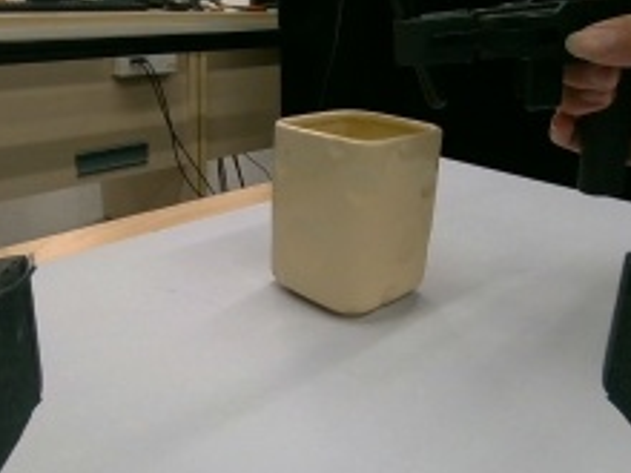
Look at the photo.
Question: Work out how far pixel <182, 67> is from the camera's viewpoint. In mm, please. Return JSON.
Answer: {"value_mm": 1614}

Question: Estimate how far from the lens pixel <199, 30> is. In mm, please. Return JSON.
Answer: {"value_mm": 1304}

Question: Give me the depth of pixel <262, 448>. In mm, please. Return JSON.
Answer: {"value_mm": 267}

